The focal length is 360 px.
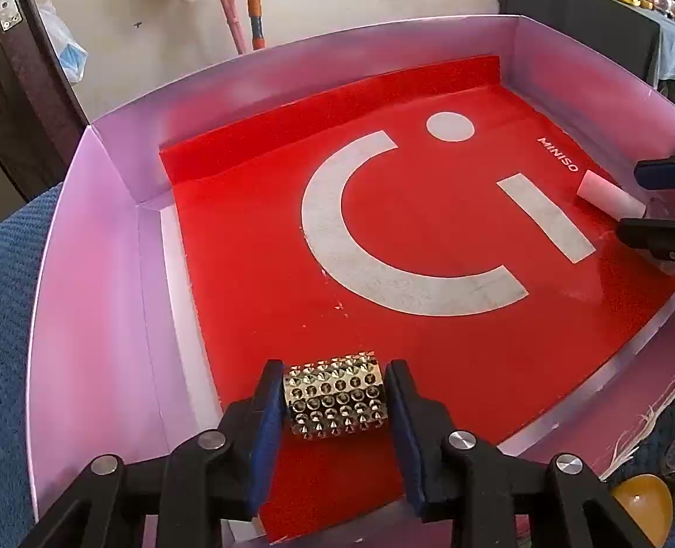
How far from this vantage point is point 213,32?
0.85 m

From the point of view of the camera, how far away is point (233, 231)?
0.18 metres

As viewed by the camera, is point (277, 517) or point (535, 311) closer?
point (277, 517)

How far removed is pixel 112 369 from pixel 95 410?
24 mm

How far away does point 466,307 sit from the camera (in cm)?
14.4

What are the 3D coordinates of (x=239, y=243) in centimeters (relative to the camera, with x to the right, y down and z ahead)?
(-4.9, -1.5, 17.8)

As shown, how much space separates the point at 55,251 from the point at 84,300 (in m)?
0.02

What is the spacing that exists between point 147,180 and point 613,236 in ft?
0.90

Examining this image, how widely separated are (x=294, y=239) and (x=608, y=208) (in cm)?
17.2

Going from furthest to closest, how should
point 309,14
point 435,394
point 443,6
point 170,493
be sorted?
point 443,6 > point 309,14 > point 435,394 > point 170,493

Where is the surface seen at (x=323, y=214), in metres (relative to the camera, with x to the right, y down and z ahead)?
(-0.007, -0.030, 0.182)

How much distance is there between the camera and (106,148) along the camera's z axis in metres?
0.17

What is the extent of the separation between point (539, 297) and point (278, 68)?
7.18 inches

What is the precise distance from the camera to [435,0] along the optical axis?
0.97 metres

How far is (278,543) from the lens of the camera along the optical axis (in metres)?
0.10

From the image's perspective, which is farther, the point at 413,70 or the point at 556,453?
the point at 413,70

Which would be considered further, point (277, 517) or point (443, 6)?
point (443, 6)

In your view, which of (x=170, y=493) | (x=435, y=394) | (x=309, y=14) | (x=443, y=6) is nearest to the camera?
(x=170, y=493)

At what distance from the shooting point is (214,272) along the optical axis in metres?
0.17

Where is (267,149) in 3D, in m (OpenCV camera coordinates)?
(-0.043, -0.077, 0.212)

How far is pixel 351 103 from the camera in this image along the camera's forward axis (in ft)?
0.70

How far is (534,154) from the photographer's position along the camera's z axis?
0.645ft

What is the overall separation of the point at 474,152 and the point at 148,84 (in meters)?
1.08
